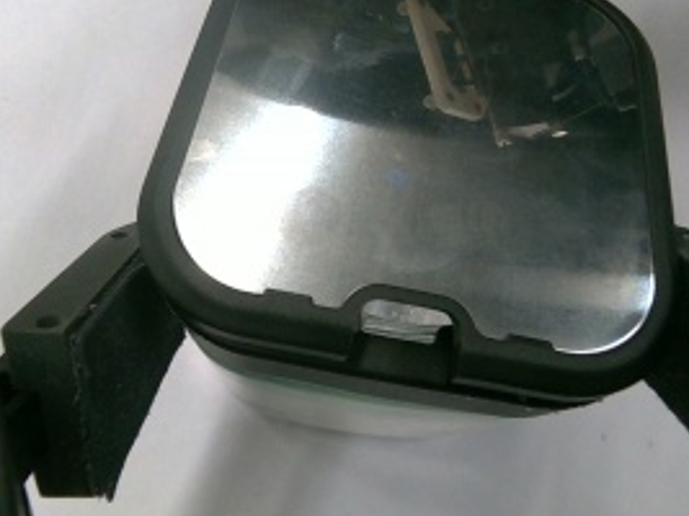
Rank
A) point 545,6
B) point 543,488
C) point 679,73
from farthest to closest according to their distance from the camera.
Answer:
point 679,73
point 543,488
point 545,6

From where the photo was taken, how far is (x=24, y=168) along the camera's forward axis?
0.167 m

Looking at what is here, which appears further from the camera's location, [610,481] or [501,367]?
[610,481]

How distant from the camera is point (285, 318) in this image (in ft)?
0.228

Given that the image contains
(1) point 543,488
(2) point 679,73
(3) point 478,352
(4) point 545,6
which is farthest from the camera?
(2) point 679,73

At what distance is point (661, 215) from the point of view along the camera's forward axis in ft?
0.263

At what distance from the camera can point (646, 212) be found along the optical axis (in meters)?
0.080

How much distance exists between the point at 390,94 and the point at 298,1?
2.3cm

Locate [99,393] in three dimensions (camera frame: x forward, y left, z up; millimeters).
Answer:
(74, 32, -18)

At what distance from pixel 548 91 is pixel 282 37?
0.042 meters

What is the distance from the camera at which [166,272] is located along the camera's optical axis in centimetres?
7.1

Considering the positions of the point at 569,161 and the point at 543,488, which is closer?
the point at 569,161

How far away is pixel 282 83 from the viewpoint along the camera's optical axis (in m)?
0.082

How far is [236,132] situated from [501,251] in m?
0.040

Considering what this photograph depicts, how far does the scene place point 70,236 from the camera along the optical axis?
16.1 centimetres

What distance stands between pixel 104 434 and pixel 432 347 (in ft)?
0.149

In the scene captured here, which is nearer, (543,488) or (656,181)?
(656,181)

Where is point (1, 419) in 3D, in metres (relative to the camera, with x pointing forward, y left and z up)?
(0.061, 0.038, -0.018)

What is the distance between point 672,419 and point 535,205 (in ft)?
0.375

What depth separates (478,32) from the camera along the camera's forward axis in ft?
0.293

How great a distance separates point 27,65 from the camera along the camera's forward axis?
7.08 inches

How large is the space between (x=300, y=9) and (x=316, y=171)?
30mm

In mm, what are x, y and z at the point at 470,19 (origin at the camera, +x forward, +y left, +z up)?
(90, -21, 39)
